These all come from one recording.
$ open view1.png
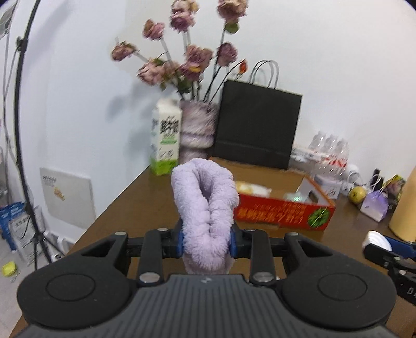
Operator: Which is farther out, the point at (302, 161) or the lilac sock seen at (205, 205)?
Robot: point at (302, 161)
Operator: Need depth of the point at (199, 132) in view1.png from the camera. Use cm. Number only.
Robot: 60
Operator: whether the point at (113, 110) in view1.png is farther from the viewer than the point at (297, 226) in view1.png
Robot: Yep.
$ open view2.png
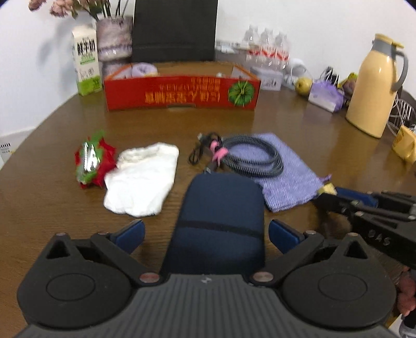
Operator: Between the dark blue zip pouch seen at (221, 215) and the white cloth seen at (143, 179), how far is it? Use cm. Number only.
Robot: 10
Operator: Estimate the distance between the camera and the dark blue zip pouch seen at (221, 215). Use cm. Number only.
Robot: 15
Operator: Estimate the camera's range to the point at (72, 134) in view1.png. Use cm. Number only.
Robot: 76
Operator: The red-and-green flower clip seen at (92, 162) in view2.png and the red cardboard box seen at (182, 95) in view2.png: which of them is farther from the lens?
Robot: red cardboard box
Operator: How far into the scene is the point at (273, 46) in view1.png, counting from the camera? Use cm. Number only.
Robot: 58
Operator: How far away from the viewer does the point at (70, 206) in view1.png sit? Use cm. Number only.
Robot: 89
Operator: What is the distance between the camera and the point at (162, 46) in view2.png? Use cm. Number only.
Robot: 49
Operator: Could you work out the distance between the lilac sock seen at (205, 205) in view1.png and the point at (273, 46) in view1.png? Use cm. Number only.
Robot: 72
